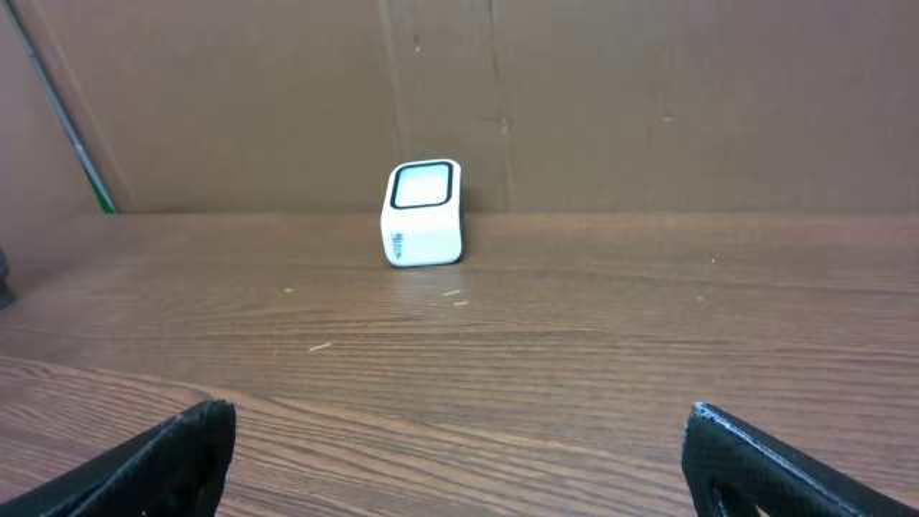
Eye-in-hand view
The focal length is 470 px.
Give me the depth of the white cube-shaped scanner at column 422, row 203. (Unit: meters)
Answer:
Around 0.531m
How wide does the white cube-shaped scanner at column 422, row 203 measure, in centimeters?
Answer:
Around 8.9cm
